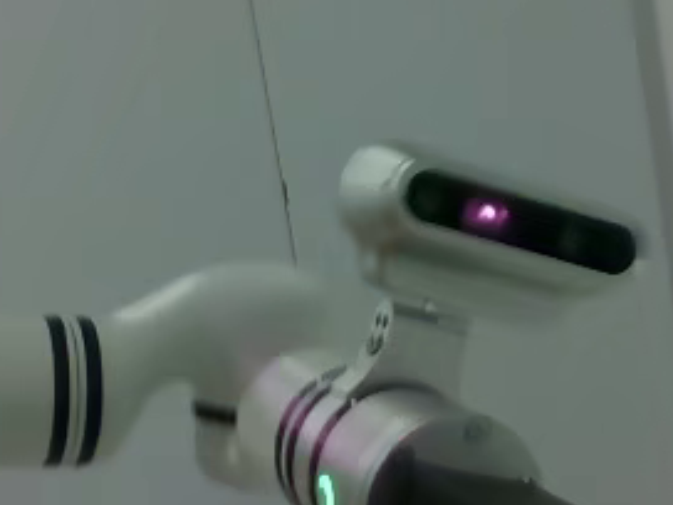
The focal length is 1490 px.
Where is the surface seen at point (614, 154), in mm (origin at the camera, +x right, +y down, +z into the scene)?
(254, -89, 1374)

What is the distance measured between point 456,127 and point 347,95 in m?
0.104

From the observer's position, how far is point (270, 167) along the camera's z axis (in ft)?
4.548

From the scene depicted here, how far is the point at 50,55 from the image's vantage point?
4.548 feet

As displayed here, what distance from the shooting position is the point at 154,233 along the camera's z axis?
4.583 ft

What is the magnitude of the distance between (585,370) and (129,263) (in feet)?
1.432

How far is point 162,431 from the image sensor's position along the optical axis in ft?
4.661

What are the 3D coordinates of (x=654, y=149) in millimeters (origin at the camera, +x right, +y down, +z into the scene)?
(289, -93, 1368)

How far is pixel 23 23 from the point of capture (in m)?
1.385

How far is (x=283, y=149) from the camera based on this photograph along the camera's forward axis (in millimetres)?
1385

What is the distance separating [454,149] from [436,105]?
0.044m

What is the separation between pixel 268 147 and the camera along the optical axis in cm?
138.5

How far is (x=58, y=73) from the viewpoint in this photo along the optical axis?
1.387 metres

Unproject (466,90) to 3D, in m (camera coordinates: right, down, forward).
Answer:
(0.118, -0.148, 1.373)

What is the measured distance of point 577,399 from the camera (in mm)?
1393

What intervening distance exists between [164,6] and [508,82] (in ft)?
1.052
